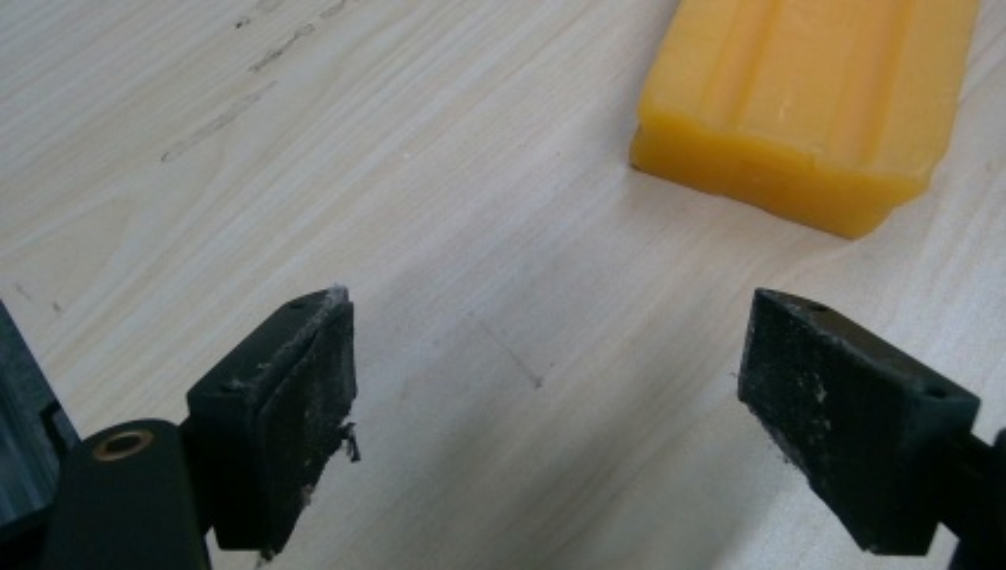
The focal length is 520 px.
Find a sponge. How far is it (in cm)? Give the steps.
Position in the image: (807, 100)
Opposite edges: (656, 58), (952, 128)
Size in the image = sqrt((952 - 656)**2 + (128 - 58)**2) = 304 px
True size ~ 7.0 cm
Depth = focal length * true size / size in the image = 520 * 7.0 / 304 = 12.0 cm
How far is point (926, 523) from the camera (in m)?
0.066
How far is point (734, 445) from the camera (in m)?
0.125
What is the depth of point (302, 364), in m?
0.074
